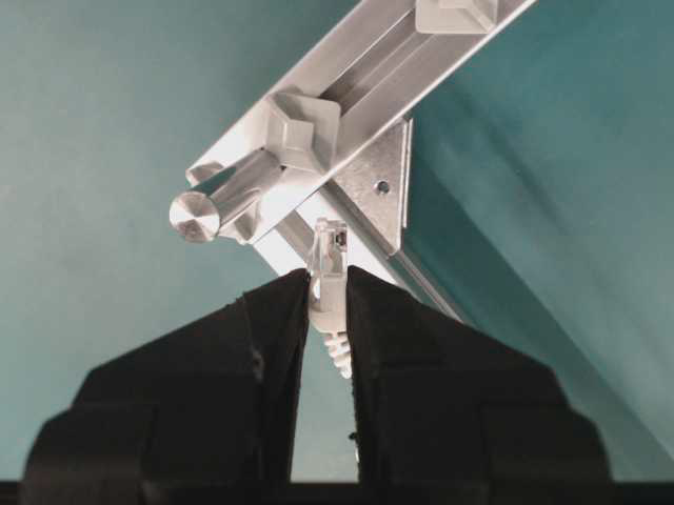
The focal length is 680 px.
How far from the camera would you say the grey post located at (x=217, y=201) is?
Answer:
About 5.8 in from the camera.
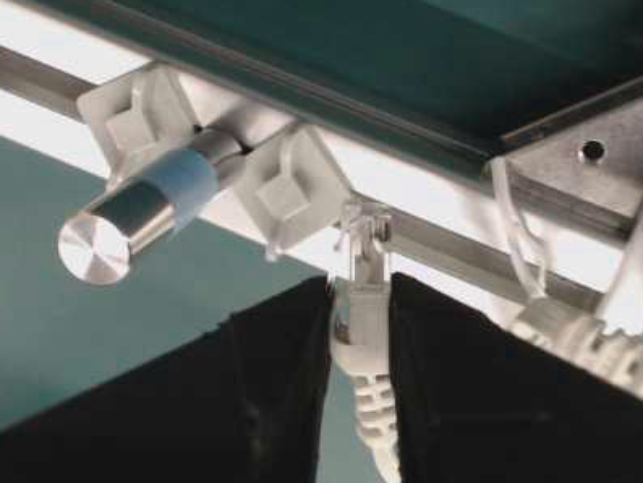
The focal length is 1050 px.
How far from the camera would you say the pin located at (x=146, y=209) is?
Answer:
About 6.8 in from the camera.
